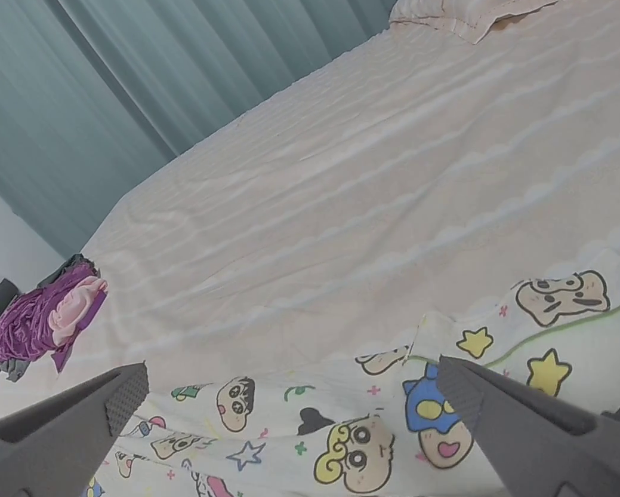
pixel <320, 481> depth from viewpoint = 15.0 cm
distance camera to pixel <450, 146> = 32.8 cm
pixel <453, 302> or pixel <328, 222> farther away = Pixel <328, 222>
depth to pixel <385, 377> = 19.9 cm
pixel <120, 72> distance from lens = 130.6 cm
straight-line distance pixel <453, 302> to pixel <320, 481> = 14.2 cm
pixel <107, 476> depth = 22.2 cm
